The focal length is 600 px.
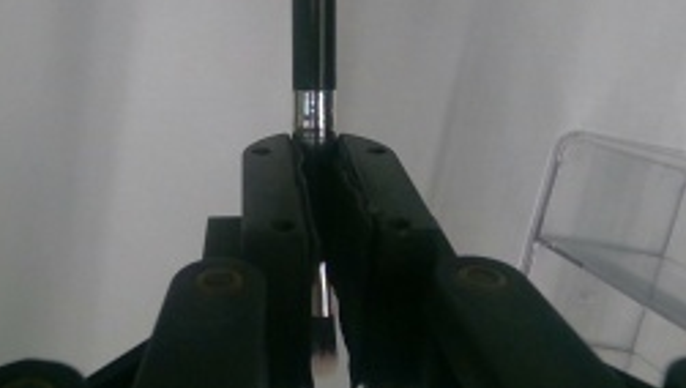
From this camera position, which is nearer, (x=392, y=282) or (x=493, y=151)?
(x=392, y=282)

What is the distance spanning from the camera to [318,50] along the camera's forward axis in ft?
0.269

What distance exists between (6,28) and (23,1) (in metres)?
0.011

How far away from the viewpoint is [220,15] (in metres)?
0.195

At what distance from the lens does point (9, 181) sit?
19.3 cm

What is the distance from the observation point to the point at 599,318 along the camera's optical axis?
263 millimetres

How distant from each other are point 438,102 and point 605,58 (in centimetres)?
6.6

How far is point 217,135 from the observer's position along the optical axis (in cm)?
20.6

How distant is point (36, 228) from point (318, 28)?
163 mm

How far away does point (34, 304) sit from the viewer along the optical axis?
0.681ft

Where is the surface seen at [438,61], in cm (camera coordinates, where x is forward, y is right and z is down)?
(21.8, 3.4, -4.8)

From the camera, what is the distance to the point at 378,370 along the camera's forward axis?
0.080 metres

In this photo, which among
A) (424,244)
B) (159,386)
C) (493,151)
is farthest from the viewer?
(493,151)

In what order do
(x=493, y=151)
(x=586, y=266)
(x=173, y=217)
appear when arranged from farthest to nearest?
(x=586, y=266) → (x=493, y=151) → (x=173, y=217)

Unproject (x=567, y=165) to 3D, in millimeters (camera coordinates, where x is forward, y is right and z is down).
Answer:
(239, 84, -12)

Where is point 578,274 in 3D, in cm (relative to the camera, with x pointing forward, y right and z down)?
(25.5, 9.2, 3.1)

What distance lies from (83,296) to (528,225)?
17.2 centimetres

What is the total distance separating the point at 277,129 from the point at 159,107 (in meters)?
0.042

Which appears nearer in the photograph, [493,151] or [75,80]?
[75,80]

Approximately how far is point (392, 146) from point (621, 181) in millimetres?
93

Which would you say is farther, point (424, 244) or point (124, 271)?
point (124, 271)

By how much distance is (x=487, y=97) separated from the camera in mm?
226

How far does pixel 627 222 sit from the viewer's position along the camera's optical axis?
252mm
